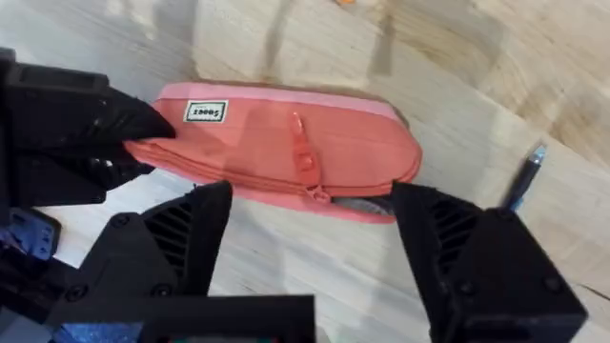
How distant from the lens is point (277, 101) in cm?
28.2

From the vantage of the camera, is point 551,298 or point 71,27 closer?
point 551,298

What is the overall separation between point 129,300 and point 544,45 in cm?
31.1

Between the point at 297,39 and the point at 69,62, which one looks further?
the point at 69,62

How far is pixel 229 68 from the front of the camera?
308 mm

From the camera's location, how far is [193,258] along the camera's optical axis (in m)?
0.131

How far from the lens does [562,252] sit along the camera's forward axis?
0.346 meters

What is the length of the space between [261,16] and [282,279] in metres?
0.294

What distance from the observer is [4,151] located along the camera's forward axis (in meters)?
0.202

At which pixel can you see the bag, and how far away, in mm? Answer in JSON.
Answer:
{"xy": [276, 148], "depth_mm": 255}

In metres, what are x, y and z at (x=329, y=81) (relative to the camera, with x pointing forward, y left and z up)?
(0.300, -0.017, 0.074)

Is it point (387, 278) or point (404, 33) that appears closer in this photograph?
point (404, 33)

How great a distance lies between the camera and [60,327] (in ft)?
0.313

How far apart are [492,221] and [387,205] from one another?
0.410 feet

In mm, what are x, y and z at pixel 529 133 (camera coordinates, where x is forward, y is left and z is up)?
(297, -187, 28)

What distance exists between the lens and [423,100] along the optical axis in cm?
29.6

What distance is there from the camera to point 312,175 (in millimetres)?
249
